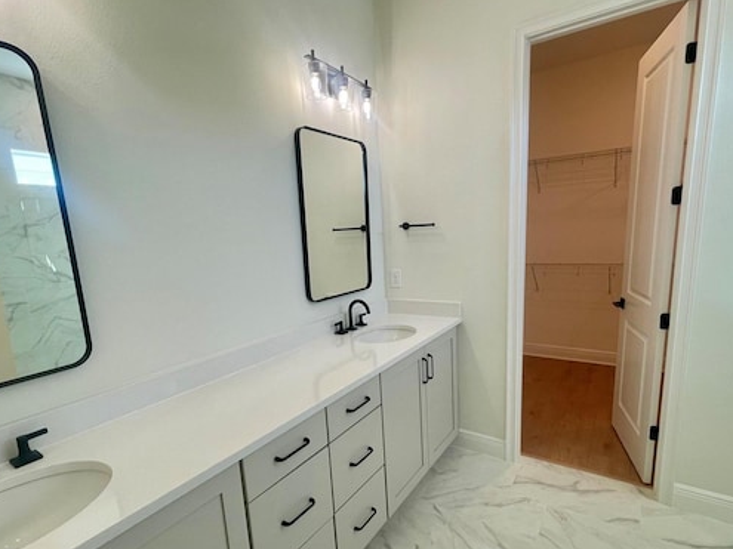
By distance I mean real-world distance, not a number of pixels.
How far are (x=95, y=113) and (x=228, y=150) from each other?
1.58 ft

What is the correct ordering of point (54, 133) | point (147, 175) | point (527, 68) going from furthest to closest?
point (527, 68)
point (147, 175)
point (54, 133)

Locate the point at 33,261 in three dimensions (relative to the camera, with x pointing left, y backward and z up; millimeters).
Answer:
(930, -1107, 33)

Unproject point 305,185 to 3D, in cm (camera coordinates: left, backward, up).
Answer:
(30, -200, 43)

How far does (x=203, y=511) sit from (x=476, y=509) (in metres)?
1.48

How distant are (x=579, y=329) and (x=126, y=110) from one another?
409cm

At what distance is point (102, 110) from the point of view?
50.5 inches

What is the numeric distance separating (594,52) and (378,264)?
280 centimetres

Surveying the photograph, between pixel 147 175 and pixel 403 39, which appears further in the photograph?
pixel 403 39

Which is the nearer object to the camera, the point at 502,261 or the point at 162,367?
the point at 162,367

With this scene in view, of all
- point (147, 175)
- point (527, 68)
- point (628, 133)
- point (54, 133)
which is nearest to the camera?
point (54, 133)

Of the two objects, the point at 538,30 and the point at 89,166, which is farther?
the point at 538,30

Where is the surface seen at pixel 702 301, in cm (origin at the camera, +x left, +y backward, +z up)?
(-146, -176, -12)

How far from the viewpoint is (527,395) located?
3.27 meters

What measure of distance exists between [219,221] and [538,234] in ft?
11.2

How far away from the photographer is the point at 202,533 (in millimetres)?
975

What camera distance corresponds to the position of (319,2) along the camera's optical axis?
2.09m

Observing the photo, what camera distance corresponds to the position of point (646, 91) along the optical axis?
2.26 meters

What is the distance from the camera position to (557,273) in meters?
4.06

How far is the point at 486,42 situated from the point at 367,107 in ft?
2.28

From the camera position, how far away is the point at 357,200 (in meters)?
2.35

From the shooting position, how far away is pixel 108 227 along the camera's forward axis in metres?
1.27

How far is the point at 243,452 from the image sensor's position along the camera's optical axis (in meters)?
1.05
